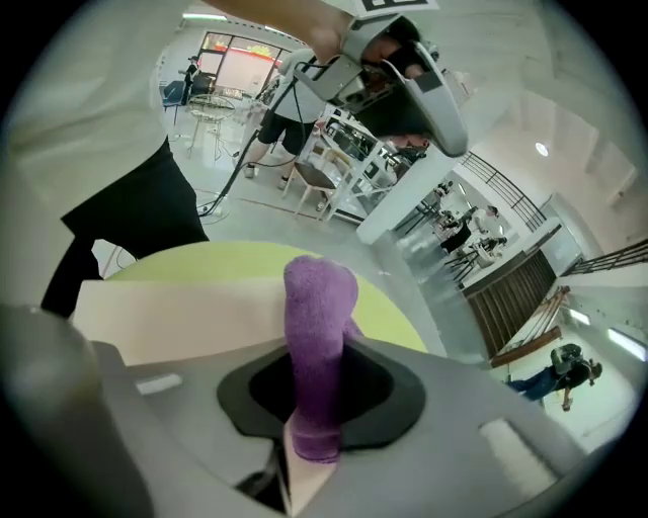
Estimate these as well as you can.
* **the spot at pixel column 424, row 255 camera distance (metres):** 2.02
* **how much farther the spot at pixel column 413, row 233 is than the spot at pixel column 244, row 224 (metres):** 1.15
* **spatial distance the spot at pixel column 394, row 141 to the spot at pixel column 375, row 267 (metres):** 1.63
* **the spot at pixel column 394, row 141 depth from viewpoint (metres):** 0.14
* **estimated depth of the spot at pixel column 375, row 267 (metres):** 1.67
* **the spot at pixel column 358, row 137 camera distance (metres):** 1.77
